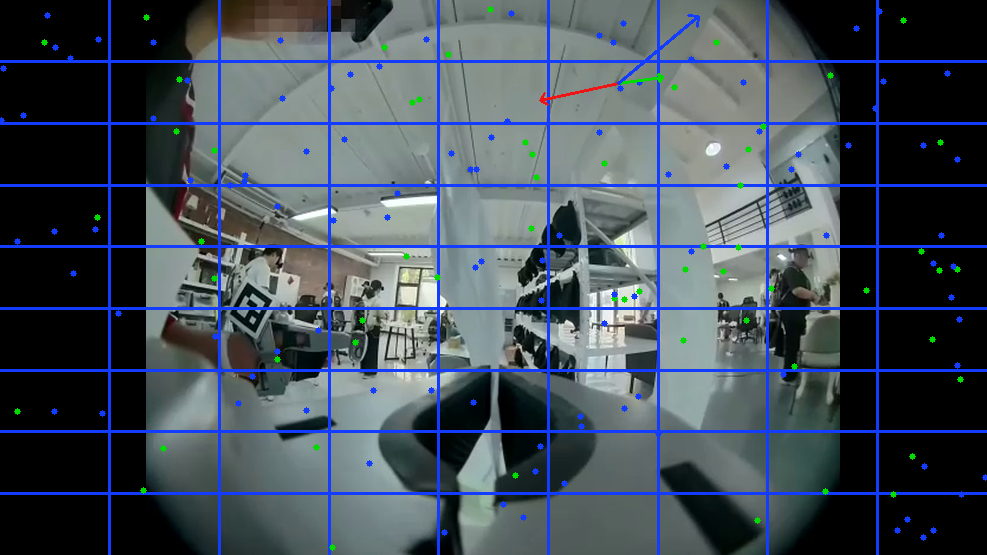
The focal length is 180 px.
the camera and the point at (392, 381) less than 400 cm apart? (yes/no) Yes.
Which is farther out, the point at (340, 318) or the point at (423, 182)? The point at (340, 318).
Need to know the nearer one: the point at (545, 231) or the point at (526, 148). The point at (545, 231).
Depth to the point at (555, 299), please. 103 cm.
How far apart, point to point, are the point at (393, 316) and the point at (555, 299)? 450 cm.
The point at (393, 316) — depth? 428 cm.
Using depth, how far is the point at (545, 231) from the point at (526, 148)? 119 cm.
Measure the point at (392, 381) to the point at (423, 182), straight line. 293 cm.
